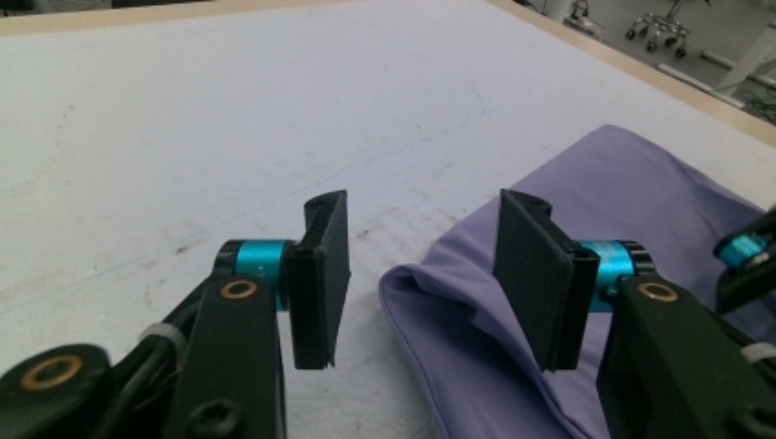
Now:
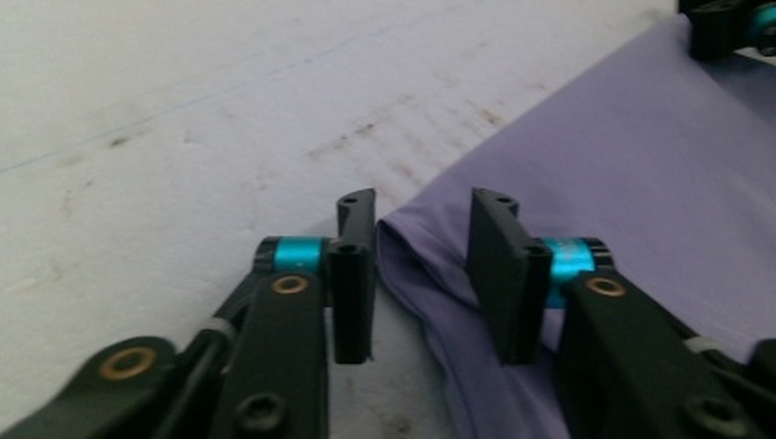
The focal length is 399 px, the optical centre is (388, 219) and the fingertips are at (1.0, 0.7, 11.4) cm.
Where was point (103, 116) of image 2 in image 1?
[170, 230]
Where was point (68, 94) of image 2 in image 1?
[145, 214]
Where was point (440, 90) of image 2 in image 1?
[417, 202]
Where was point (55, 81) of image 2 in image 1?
[135, 205]
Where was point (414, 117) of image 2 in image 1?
[399, 224]
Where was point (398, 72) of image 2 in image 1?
[385, 189]
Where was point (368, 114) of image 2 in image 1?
[365, 222]
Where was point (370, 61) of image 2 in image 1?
[364, 182]
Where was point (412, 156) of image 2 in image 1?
[398, 253]
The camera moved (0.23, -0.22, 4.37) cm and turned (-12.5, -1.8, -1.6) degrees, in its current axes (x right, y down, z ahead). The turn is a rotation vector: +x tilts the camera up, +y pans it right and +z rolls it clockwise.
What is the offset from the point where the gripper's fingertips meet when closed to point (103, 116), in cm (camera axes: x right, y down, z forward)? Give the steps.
Same point in image 1: (170, 230)
Lens distortion: small
Corrected for the turn = (170, 230) rotated by (12.5, 1.8, 1.6) degrees = (183, 137)
Parallax in x = 183 − 103 = 80 px
Pixels from centre = 183 − 388 = -205 px
Depth = (focal length × move right − pixels from centre × move ahead) / parallax = (399 × 0.23 − (-205) × 4.37) / 80 = (91.77 − (-895.85)) / 80 = 987.62 / 80 = 12.3 cm
Right of the camera = (x − centre x) × depth / focal length = (103 − 388) × 12.3 / 399 = -8.8 cm
Down from the camera = (y − centre y) × depth / focal length = (116 − 219) × 12.3 / 399 = -3.2 cm
Offset = (right, down, depth) − fingertips = (-8.8, -3.2, 12.3) − (1.0, 0.7, 11.4) = (-9.8, -3.9, 0.9) cm
Between the fingers? no
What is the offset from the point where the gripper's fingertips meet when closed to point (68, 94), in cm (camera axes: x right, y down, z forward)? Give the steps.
Same point in image 1: (145, 214)
Lens distortion: small
Corrected for the turn = (145, 214) rotated by (12.5, 1.8, 1.6) degrees = (157, 119)
Parallax in x = 157 − 68 = 89 px
Pixels from centre = 157 − 388 = -231 px
Depth = (focal length × move right − pixels from centre × move ahead) / parallax = (399 × 0.23 − (-231) × 4.37) / 89 = (91.77 − (-1009.47)) / 89 = 1101.24 / 89 = 12.4 cm
Right of the camera ≈ -10.1 cm
Down from the camera ≈ -3.9 cm
Offset = (right, down, depth) − fingertips = (-10.1, -3.9, 12.4) − (1.0, 0.7, 11.4) = (-11.1, -4.6, 1.0) cm
Between the fingers? no
